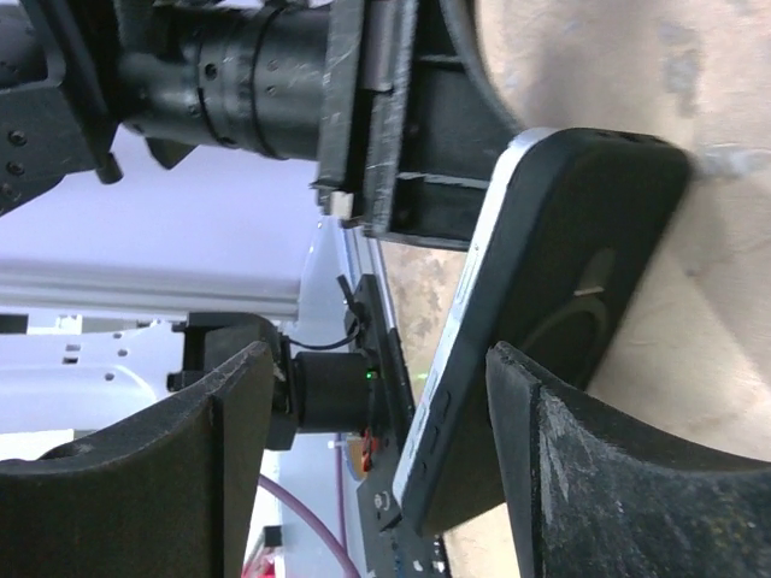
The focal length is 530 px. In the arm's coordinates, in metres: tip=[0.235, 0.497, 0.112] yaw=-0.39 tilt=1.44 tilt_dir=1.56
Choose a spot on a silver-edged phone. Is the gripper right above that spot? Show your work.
Silver-edged phone: pixel (468, 325)
Where the gripper would land: (458, 355)
Error right in the image ≈ 0.008 m
Error up in the image ≈ 0.008 m
Image right, in the arm's axes = (cos(yaw), sin(yaw)) = (cos(-0.39), sin(-0.39)) = (0.925, -0.380)
Image up, in the arm's axes = (-sin(yaw), cos(yaw)) = (0.380, 0.925)
Move = error right × image right + error up × image up = 0.008 × (0.925, -0.380) + 0.008 × (0.380, 0.925) = (0.010, 0.004) m
Target = tip + move = (0.235, 0.497) + (0.010, 0.004) = (0.245, 0.501) m
Length of the move = √(0.010² + 0.004²) = 0.011 m
Lined up (within 0.02 m)? 0.011 < 0.02, so yes
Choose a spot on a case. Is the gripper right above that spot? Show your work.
Case: pixel (576, 253)
Where the gripper would land: (458, 355)
Error right in the image ≈ 0.027 m
Error up in the image ≈ 0.026 m
Image right, in the arm's axes = (cos(yaw), sin(yaw)) = (cos(-0.39), sin(-0.39)) = (0.925, -0.380)
Image up, in the arm's axes = (-sin(yaw), cos(yaw)) = (0.380, 0.925)
Move = error right × image right + error up × image up = 0.027 × (0.925, -0.380) + 0.026 × (0.380, 0.925) = (0.035, 0.014) m
Target = tip + move = (0.235, 0.497) + (0.035, 0.014) = (0.270, 0.511) m
Length of the move = √(0.035² + 0.014²) = 0.038 m
Lined up (within 0.02 m)? 0.038 ≥ 0.02, so no
